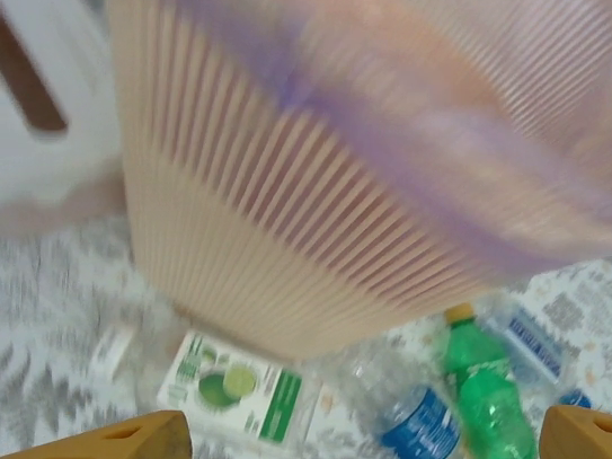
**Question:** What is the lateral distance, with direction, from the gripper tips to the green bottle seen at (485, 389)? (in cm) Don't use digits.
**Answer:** right by eleven centimetres

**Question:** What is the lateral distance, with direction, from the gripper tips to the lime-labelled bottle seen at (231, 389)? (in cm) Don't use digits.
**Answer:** left by nine centimetres

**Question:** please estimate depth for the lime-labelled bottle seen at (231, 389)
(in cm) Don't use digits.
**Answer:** thirty-two centimetres

